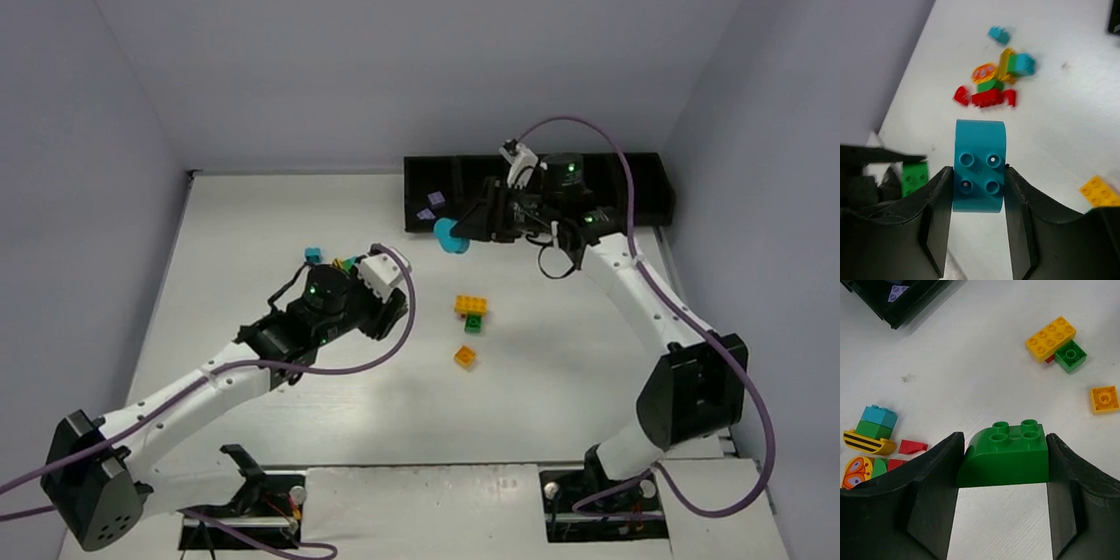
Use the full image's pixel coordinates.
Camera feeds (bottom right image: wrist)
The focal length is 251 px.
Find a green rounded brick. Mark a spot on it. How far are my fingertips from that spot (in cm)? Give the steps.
Where the fingertips would meet: at (1002, 438), depth ≈ 14.9 cm
Green rounded brick: at (1004, 457), depth ≈ 11.8 cm
Forward = object depth − fingertip depth = 11.8 − 14.9 = -3.1 cm
Right of the fingertips ≈ 0.2 cm
Down from the fingertips ≈ 0.6 cm
Total distance = √(forward² + right² + down²) = √((-3.1)² + 0.2² + 0.6²) = 3.2 cm
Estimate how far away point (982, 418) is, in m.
0.348
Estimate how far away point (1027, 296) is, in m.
0.395
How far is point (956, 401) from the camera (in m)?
0.359
